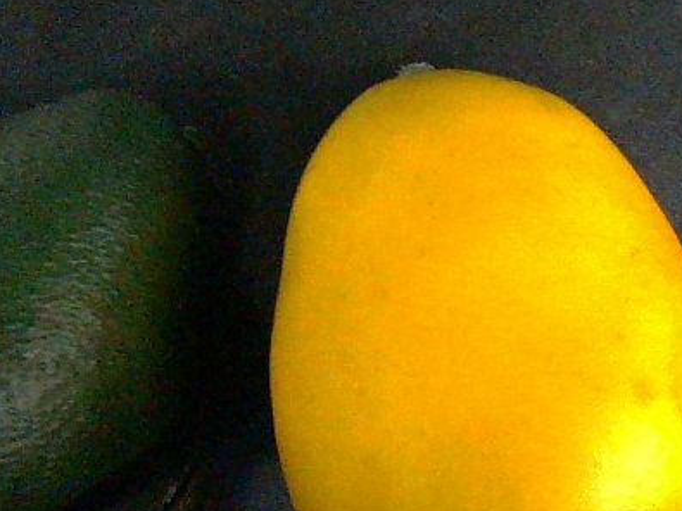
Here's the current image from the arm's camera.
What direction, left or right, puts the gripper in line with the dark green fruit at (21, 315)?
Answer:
Should be left.
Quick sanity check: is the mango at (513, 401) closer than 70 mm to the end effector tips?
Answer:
yes
